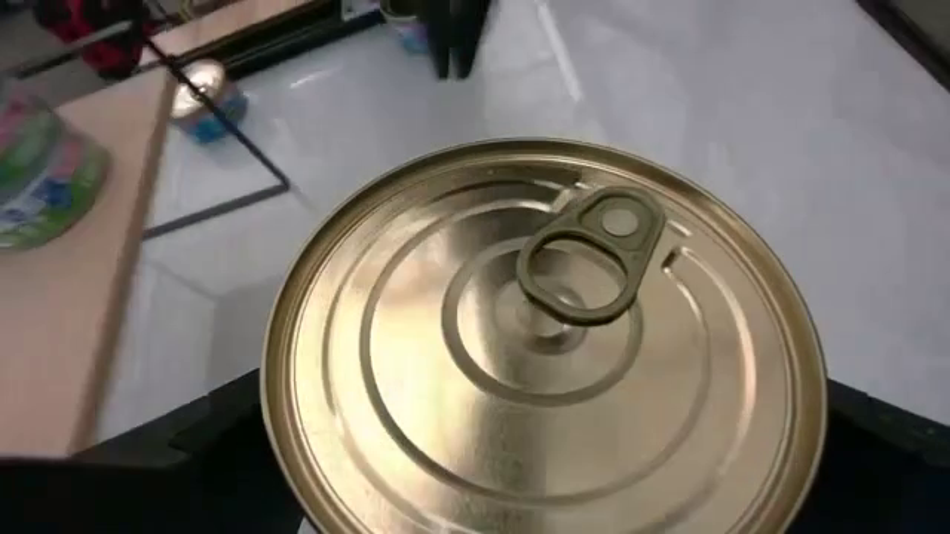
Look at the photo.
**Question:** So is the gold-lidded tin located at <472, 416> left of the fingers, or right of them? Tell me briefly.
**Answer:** To center on the gold-lidded tin located at <472, 416>, the arm must translate left.

